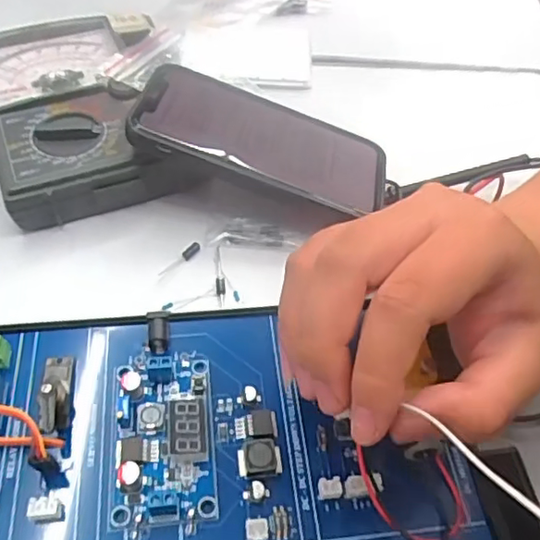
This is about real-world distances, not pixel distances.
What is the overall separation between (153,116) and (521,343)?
22.6 centimetres

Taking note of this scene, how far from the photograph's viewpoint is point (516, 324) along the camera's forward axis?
206 mm

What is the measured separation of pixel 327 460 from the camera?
0.232 metres

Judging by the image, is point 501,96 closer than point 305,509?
No

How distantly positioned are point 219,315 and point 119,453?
0.075 m

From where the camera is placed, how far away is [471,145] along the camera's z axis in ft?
1.668

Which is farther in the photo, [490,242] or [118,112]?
[118,112]

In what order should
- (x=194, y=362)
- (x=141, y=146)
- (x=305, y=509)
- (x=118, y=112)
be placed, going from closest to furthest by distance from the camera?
(x=305, y=509), (x=194, y=362), (x=141, y=146), (x=118, y=112)

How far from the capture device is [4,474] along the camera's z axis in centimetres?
22.5

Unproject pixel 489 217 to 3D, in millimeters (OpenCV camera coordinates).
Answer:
(72, -17, 193)

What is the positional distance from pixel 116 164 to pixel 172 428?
16.4 centimetres

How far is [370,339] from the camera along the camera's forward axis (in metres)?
0.176

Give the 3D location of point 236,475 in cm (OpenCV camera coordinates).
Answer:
(-1.3, 8.0, 23.0)

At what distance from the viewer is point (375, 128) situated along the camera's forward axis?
50.0 centimetres

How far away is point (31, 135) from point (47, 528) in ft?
0.712

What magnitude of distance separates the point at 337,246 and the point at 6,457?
0.153 meters

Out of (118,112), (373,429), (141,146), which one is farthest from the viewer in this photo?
(118,112)

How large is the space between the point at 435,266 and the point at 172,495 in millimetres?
130

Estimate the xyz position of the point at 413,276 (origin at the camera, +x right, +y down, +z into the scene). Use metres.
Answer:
(0.043, 0.002, 0.178)

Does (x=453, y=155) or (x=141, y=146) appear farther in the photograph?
(x=453, y=155)

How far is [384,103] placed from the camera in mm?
480

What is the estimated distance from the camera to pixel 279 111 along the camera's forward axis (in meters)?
0.363

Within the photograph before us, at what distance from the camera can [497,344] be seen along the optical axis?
20.4 cm
